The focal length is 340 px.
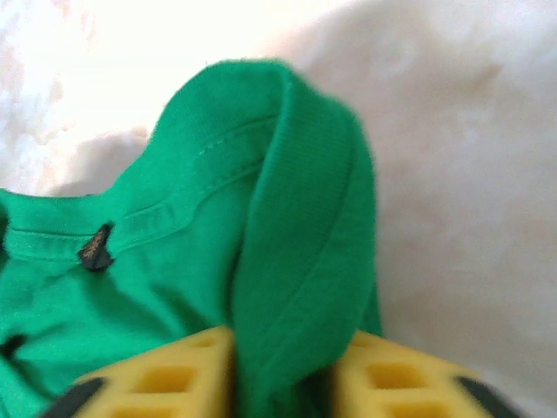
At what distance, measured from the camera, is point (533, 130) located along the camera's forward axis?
0.305 feet

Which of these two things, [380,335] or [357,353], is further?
[380,335]

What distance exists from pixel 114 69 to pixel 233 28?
8.7 cm

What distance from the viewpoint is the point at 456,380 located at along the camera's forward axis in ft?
0.204

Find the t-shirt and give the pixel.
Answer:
[296,262]

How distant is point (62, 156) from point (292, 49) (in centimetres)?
17.2

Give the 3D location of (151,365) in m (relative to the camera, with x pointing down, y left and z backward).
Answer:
(0.031, 0.026, -0.069)

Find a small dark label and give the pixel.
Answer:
[97,248]

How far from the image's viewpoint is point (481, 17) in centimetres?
10.1

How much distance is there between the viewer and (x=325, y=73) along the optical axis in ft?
0.416

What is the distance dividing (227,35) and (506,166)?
124mm

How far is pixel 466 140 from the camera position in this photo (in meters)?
0.101

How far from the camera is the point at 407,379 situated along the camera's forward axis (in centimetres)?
7.0

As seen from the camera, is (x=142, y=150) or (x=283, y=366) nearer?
(x=283, y=366)

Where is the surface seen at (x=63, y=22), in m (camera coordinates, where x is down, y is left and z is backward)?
(-0.130, 0.147, -0.231)

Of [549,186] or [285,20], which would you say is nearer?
[549,186]

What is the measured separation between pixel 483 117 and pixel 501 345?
0.213 ft

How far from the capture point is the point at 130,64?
18.9 cm

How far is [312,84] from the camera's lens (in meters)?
0.129
